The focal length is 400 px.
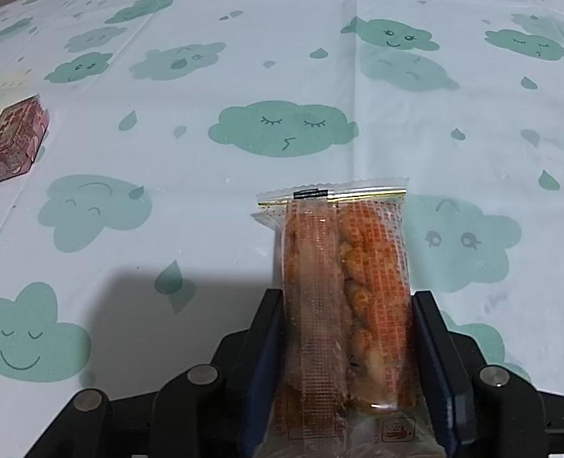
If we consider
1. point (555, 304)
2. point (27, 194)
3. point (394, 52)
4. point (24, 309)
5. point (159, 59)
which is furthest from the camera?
point (159, 59)

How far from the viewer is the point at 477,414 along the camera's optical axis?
0.213 ft

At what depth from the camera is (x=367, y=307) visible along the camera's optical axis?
0.107 meters

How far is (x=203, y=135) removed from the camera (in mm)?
188

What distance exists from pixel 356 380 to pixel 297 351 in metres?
0.018

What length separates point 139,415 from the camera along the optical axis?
74 mm

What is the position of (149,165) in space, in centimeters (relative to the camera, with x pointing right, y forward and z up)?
(-6.5, 18.1, 2.9)

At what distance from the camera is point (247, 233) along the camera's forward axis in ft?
0.497

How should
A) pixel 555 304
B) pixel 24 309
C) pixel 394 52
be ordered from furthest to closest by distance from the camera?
pixel 394 52 → pixel 24 309 → pixel 555 304

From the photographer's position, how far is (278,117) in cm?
19.1

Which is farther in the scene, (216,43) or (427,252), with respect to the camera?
(216,43)

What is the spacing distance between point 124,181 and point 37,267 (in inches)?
2.32

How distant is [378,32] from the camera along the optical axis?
0.237 meters

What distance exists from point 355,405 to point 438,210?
88 mm

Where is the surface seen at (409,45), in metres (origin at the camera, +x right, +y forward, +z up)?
(0.080, 0.225, 0.119)

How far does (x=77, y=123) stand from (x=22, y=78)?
0.441 ft

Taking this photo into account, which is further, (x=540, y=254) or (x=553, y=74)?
(x=553, y=74)

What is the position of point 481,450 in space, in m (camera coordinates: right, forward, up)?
(0.037, 0.061, -0.045)

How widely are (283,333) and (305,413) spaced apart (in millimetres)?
23

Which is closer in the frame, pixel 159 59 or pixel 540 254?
pixel 540 254

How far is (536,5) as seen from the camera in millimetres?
266

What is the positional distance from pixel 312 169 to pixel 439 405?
0.116 m

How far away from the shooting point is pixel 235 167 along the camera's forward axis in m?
0.173
